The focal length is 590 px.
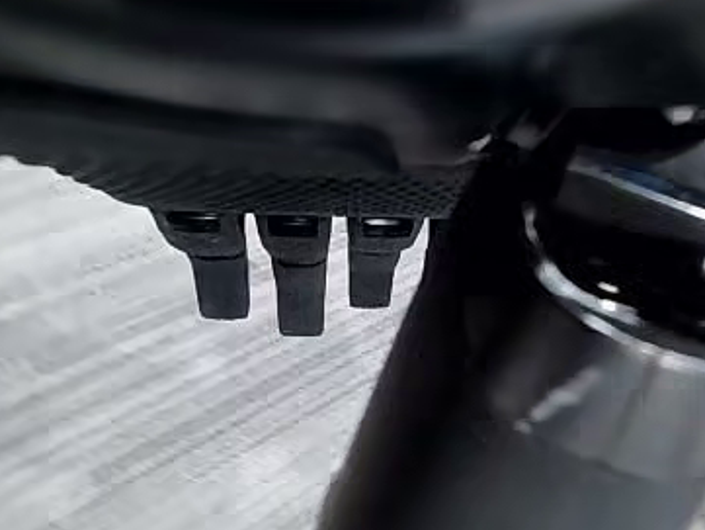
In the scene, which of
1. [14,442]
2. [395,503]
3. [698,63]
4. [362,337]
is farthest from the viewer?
[362,337]

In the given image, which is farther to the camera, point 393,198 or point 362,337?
point 362,337

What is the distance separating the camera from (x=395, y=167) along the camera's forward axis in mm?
71

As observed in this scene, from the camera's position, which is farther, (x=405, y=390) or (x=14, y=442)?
(x=14, y=442)

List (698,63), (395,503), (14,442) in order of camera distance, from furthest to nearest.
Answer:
(14,442) > (395,503) > (698,63)

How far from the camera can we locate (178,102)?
0.063m

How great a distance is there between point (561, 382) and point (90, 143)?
0.197 ft

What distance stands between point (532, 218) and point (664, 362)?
21mm

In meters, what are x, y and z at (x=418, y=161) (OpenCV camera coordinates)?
(0.008, -0.012, 0.070)

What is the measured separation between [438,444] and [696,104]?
49 millimetres

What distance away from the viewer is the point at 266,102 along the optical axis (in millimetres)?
63

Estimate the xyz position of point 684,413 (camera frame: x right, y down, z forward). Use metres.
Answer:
(0.037, 0.017, 0.064)

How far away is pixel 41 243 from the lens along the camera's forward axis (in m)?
0.572

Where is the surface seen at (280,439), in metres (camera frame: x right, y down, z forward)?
(-0.075, 0.182, 0.617)

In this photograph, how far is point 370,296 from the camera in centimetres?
16.1

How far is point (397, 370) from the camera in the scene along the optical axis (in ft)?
0.267

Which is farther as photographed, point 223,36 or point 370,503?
point 370,503

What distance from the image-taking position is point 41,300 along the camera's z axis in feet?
1.861

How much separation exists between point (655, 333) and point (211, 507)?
0.603 metres

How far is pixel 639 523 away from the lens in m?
0.069

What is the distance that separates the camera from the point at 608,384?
0.209 ft

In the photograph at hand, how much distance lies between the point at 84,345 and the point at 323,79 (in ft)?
1.897
